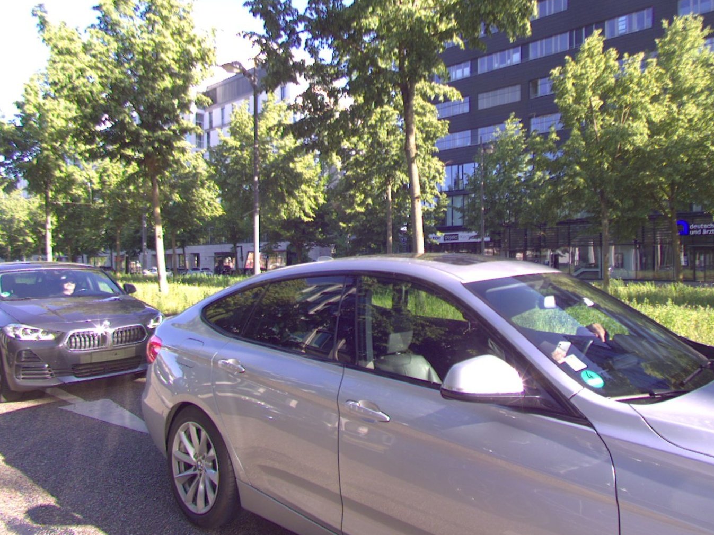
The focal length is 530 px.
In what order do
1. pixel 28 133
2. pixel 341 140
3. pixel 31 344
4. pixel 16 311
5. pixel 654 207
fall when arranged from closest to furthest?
1. pixel 31 344
2. pixel 16 311
3. pixel 341 140
4. pixel 28 133
5. pixel 654 207

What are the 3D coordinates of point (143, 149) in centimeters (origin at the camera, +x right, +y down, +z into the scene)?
(-609, -328, 1520)

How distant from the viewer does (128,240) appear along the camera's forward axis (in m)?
64.0

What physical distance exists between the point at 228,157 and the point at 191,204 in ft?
21.5

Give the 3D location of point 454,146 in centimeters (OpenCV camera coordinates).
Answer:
(963, -1158, 5150)

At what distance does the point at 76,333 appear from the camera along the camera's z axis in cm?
583

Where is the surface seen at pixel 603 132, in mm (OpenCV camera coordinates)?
(8548, -4556, 17948)

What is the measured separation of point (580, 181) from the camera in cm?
1702

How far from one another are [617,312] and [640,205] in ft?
89.4

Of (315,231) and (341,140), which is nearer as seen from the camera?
(341,140)

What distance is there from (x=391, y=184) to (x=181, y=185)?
19.5 metres

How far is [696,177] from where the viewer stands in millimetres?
25659

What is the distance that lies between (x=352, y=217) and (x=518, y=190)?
12878 mm

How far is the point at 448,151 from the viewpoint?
5163 cm

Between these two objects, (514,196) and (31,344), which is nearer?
(31,344)

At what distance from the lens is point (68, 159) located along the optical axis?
2374 cm

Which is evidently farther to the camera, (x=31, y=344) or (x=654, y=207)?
(x=654, y=207)

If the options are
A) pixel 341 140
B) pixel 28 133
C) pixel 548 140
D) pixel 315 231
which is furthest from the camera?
pixel 315 231

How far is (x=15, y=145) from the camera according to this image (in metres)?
22.9

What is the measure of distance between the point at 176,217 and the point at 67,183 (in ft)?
46.6

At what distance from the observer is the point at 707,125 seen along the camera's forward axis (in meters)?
24.0

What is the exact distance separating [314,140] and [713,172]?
21476 millimetres

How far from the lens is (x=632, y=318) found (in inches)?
109
